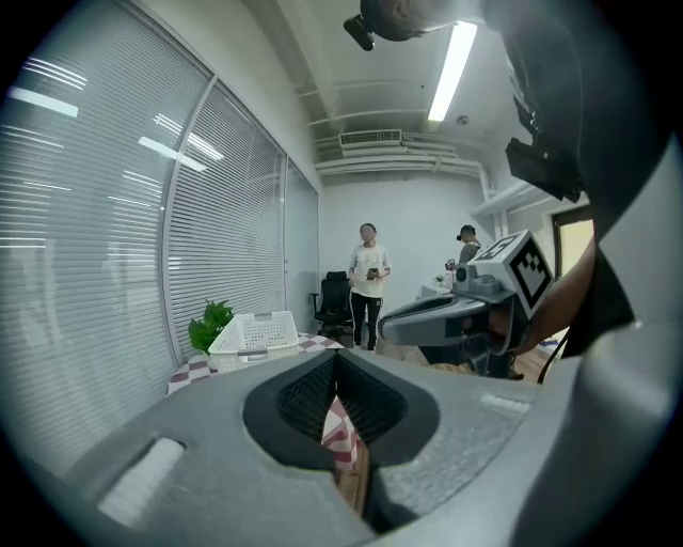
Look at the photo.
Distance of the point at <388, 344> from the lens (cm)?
The camera is separated from the point at <388, 344> by 214.7 cm.
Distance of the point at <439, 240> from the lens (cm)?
The camera is separated from the point at <439, 240> by 252.4 cm.
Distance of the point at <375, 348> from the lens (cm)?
The camera is separated from the point at <375, 348> by 202.7 cm.
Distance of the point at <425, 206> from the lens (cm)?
The camera is separated from the point at <425, 206> by 254.2 cm.
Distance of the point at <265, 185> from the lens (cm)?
The camera is separated from the point at <265, 185> by 124.3 cm.
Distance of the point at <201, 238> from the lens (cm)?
The camera is separated from the point at <201, 238> by 70.0 cm.
